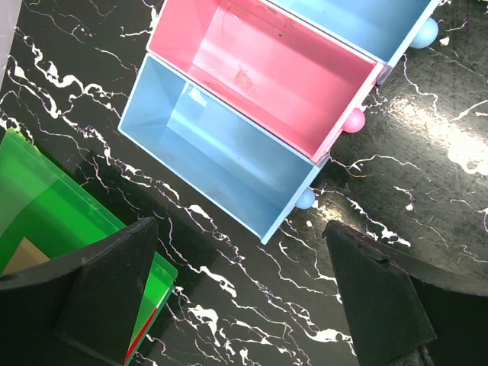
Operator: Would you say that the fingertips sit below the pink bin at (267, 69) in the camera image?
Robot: yes
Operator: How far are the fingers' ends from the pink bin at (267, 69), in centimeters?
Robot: 18.4
